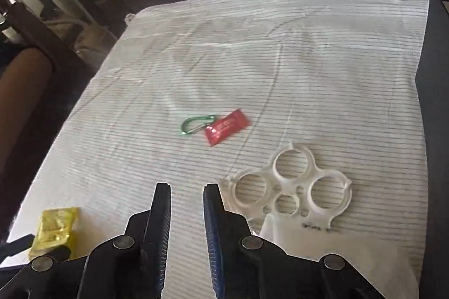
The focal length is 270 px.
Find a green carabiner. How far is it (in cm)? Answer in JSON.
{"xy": [207, 119], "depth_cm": 31.2}
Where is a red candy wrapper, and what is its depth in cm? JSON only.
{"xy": [236, 121], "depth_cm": 29.1}
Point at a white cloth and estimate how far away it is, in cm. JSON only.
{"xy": [319, 65], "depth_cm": 27.6}
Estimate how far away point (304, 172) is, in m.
0.226
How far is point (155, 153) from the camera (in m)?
0.322
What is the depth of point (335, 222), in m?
0.190
